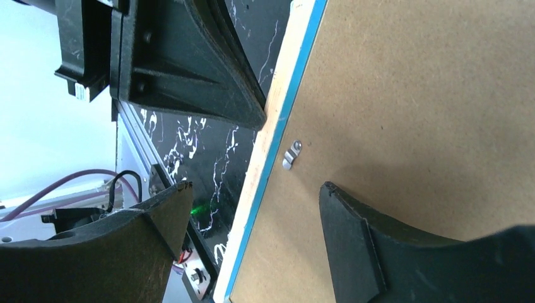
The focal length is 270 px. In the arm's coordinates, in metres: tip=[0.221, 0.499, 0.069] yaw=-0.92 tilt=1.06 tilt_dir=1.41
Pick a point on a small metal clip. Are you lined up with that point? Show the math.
Small metal clip: at (292, 153)
Going straight down, the gripper lands at: (299, 175)
Gap right in the picture ≈ -0.005 m
Gap up in the picture ≈ 0.014 m
Picture right, in the arm's axes = (cos(yaw), sin(yaw)) = (cos(-0.92), sin(-0.92)) = (0.606, -0.796)
Picture up, in the arm's axes = (-sin(yaw), cos(yaw)) = (0.796, 0.606)
Move = gap right · picture right + gap up · picture up = -0.005 · (0.606, -0.796) + 0.014 · (0.796, 0.606) = (0.008, 0.012) m
Target = tip + move = (0.221, 0.499) + (0.008, 0.012) = (0.229, 0.511) m
Distance to move = √(0.008² + 0.012²) = 0.014 m
Lined up (within 0.02 m)? 0.014 < 0.02, so yes
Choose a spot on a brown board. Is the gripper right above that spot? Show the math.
Brown board: at (411, 121)
Going straight down, the gripper lands at: (299, 175)
Gap right in the picture ≈ 0.066 m
Gap up in the picture ≈ 0.037 m
Picture right, in the arm's axes = (cos(yaw), sin(yaw)) = (cos(-0.92), sin(-0.92)) = (0.606, -0.796)
Picture up, in the arm's axes = (-sin(yaw), cos(yaw)) = (0.796, 0.606)
Move = gap right · picture right + gap up · picture up = 0.066 · (0.606, -0.796) + 0.037 · (0.796, 0.606) = (0.069, -0.030) m
Target = tip + move = (0.221, 0.499) + (0.069, -0.030) = (0.290, 0.469) m
Distance to move = √(0.069² + (-0.030)²) = 0.075 m
Lined up (within 0.02 m)? 0.075 ≥ 0.02, so no
